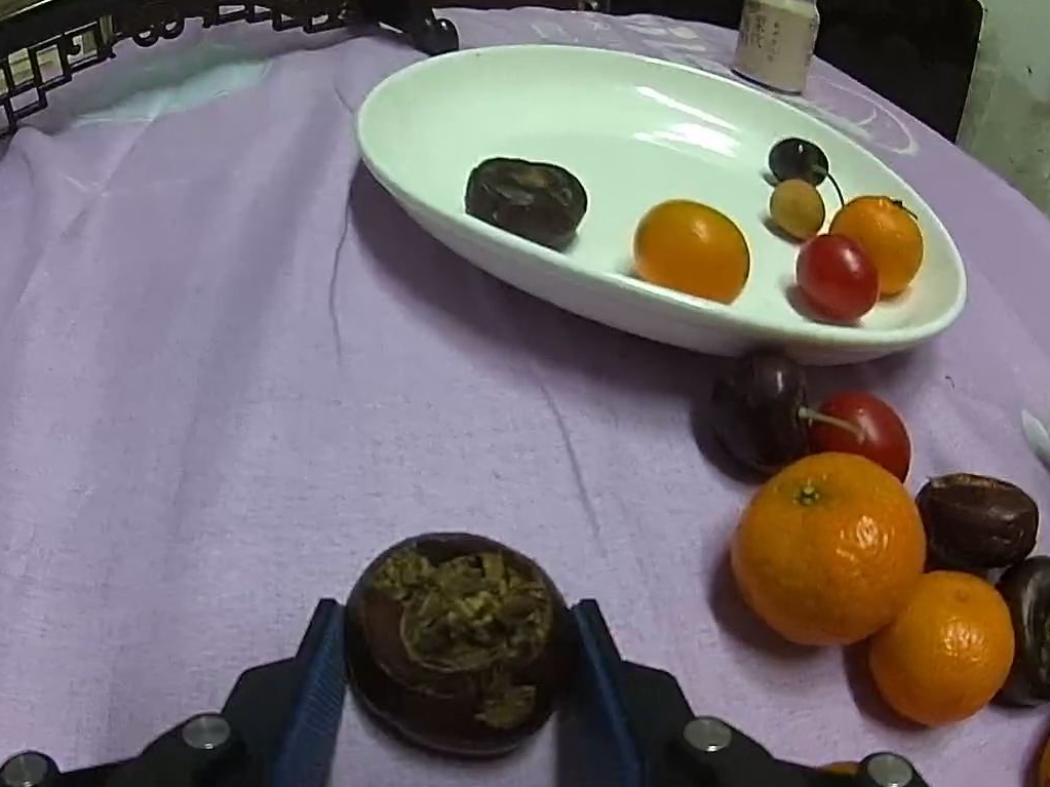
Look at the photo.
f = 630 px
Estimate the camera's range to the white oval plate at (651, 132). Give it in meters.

~0.286 m

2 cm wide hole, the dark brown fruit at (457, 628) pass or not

Nope

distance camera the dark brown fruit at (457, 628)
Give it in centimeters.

~10.4 cm

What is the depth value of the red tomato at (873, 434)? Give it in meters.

~0.134 m

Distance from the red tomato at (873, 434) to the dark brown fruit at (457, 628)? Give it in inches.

~4.5 in

